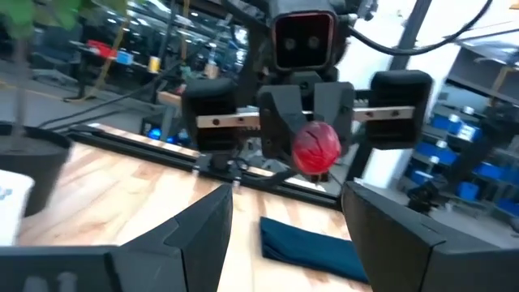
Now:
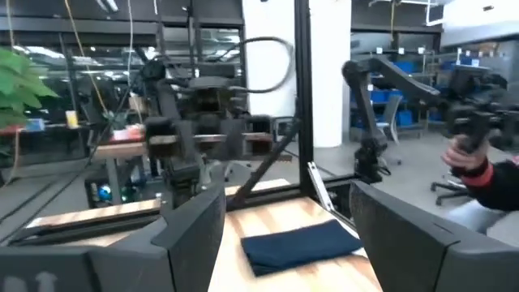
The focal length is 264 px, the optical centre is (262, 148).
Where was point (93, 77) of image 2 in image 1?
[185, 39]
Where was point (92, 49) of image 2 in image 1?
[195, 14]
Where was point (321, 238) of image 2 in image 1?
[342, 253]
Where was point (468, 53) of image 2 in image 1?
out of view
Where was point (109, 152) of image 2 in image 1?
[173, 100]
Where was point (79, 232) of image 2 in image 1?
[123, 146]
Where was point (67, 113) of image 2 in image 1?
[152, 57]
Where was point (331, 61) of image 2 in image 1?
hidden
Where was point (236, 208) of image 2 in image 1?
[264, 189]
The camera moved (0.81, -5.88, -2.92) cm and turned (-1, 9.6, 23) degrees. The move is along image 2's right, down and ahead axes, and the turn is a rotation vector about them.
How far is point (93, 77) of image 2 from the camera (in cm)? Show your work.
Match in image 1: (185, 39)
Lens distortion: small
With the camera's turn undone = (185, 39) rotated by (1, -9.6, -23) degrees = (92, 76)
Shift in x = 92 − 93 = -1 px, too small to triangulate
Estimated depth ≈ 390.6 cm
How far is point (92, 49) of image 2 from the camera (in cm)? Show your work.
Match in image 1: (195, 14)
Lens distortion: small
With the camera's turn undone = (195, 14) rotated by (1, -9.6, -23) degrees = (92, 47)
Shift in y = 47 − 49 = -2 px, too small to triangulate
Estimated depth ≈ 416.9 cm
